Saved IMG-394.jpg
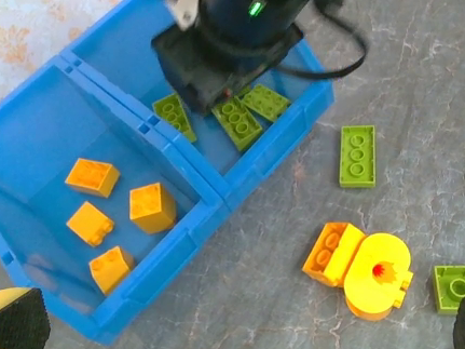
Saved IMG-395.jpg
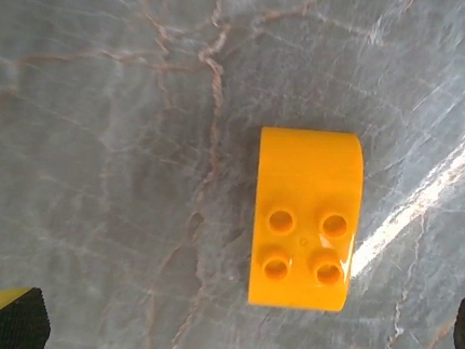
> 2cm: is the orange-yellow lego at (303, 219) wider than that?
yes
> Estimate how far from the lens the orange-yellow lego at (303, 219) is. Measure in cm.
13.0
